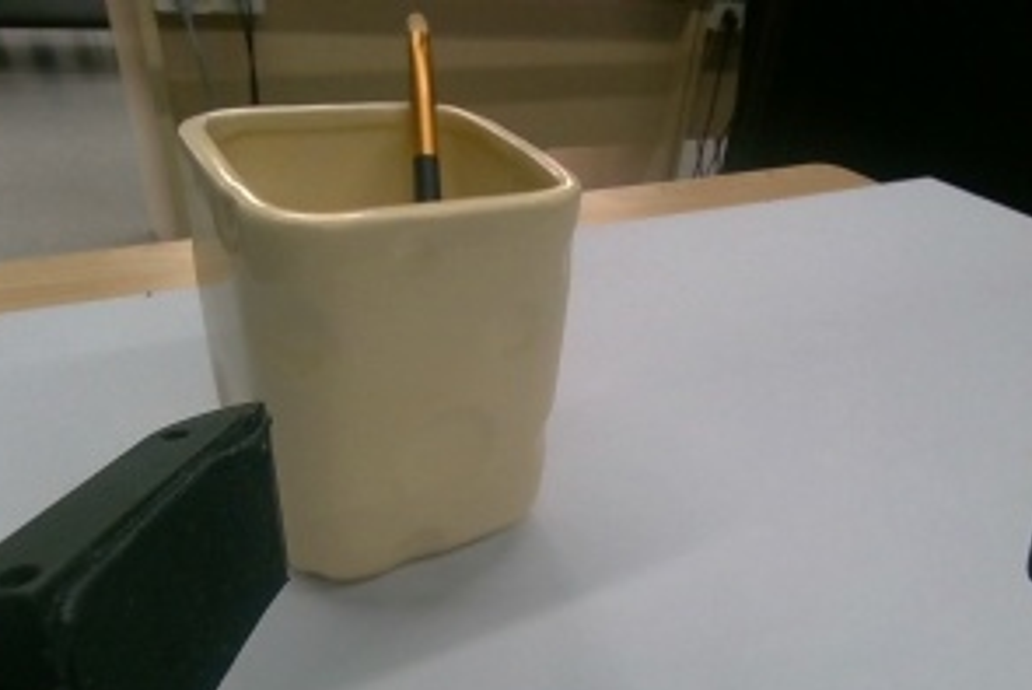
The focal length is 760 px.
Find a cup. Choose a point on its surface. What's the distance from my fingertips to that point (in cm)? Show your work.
Where the fingertips would meet: pixel (645, 434), depth ≈ 11.2 cm
Cup: pixel (379, 330), depth ≈ 16.9 cm
Forward = object depth - fingertip depth = 16.9 - 11.2 = 5.7 cm
Right of the fingertips ≈ -5.4 cm
Down from the fingertips ≈ -2.2 cm
Distance = √(forward² + right² + down²) = √(5.7² + (-5.4)² + (-2.2)²) = 8.2 cm
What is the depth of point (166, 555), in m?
0.070
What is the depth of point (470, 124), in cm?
22.2
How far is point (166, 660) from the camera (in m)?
0.070
